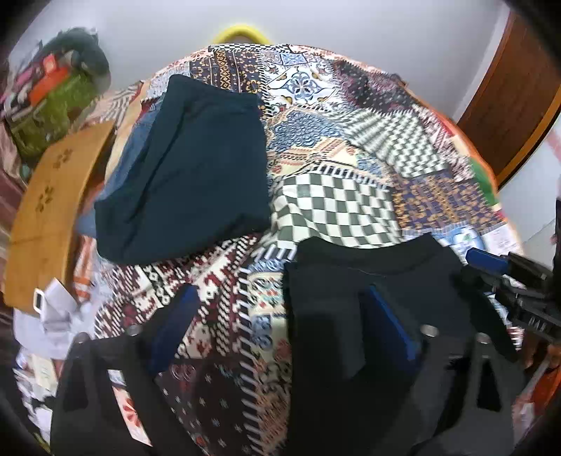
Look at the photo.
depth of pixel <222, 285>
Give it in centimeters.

18.8 centimeters

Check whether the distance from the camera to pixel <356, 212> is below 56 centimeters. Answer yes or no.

yes

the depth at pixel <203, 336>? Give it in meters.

0.158 meters

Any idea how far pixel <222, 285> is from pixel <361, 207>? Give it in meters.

0.175 meters

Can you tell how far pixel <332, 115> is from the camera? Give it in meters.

0.384 meters

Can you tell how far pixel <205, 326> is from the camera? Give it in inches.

6.4 inches

